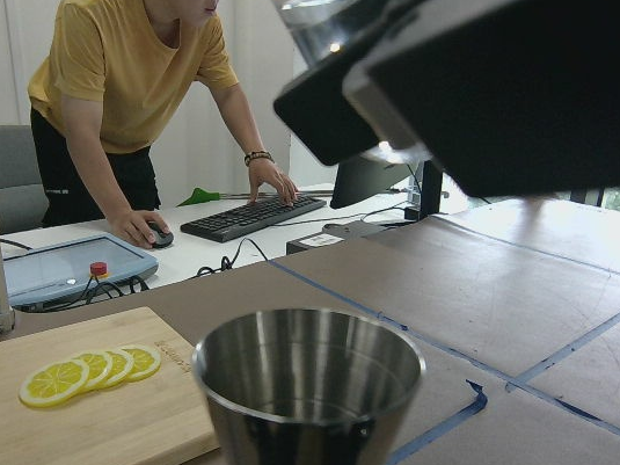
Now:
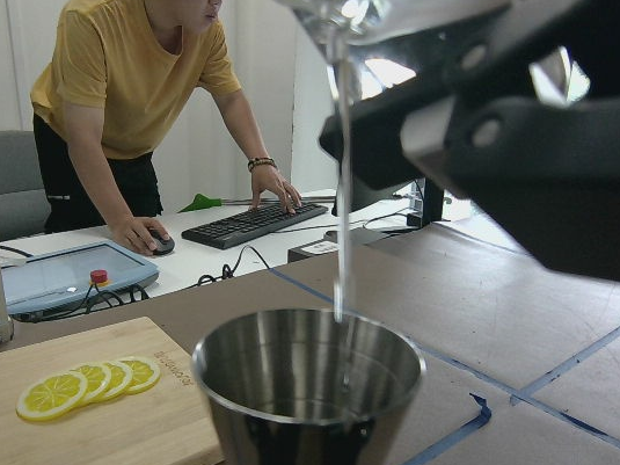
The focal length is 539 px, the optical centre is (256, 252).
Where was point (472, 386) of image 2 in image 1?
[468, 374]
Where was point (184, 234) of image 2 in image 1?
[183, 228]
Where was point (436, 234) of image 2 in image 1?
[433, 227]
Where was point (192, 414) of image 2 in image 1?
[193, 400]
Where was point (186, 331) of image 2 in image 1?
[186, 320]
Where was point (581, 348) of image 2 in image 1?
[576, 337]
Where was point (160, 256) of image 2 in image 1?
[159, 249]
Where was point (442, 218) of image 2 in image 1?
[439, 211]
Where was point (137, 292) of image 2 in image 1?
[137, 284]
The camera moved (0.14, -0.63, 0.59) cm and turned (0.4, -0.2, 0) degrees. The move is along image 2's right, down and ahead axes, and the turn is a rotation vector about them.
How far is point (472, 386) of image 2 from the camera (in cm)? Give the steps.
In image 1: (468, 374)
Lens distortion: small
Corrected for the turn = (468, 374) rotated by (-0.4, 0.2, 0) degrees = (471, 378)
Parallax in y = 378 - 386 = -8 px, too small to triangulate
Depth: about 52.4 cm
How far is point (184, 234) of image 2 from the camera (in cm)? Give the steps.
In image 1: (183, 228)
Lens distortion: small
Corrected for the turn = (183, 228) rotated by (-0.4, 0.2, 0) degrees = (185, 232)
Parallax in y = 232 - 234 = -2 px, too small to triangulate
Depth: about 127.6 cm
